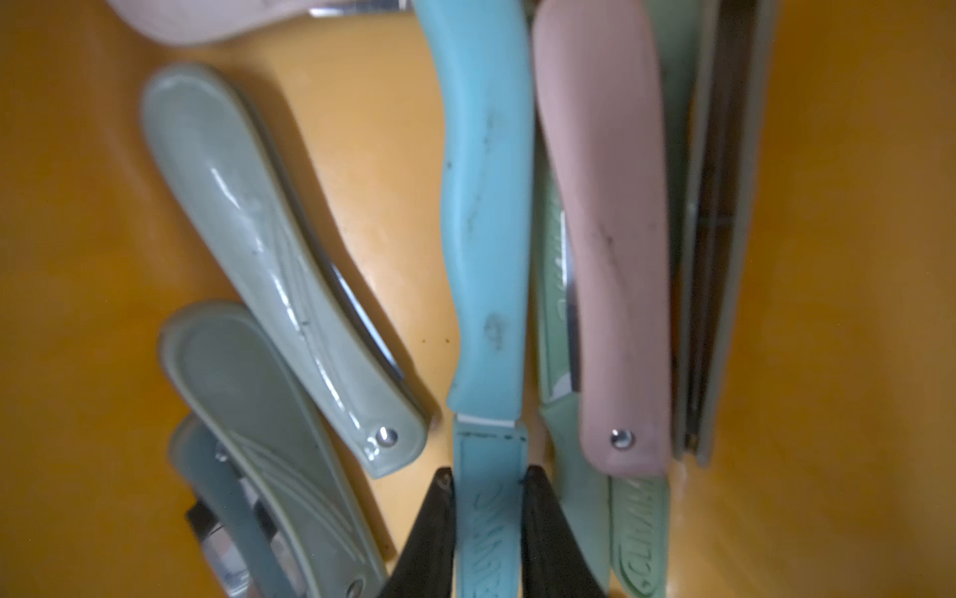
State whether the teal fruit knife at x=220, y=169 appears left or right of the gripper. Left
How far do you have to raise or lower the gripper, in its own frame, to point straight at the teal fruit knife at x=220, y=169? 7.9 centimetres up
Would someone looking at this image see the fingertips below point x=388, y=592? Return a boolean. False
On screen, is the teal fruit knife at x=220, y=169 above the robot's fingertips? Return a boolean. True
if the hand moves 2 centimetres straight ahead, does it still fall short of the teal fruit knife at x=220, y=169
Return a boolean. False
